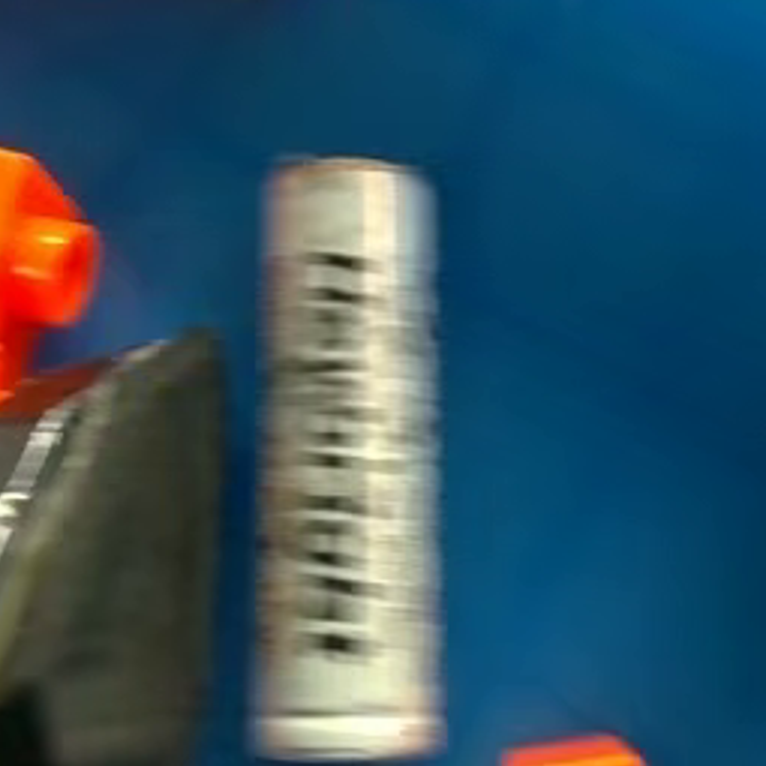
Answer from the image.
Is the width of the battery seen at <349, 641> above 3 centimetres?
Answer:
no
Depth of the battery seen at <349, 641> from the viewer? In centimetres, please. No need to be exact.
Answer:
9
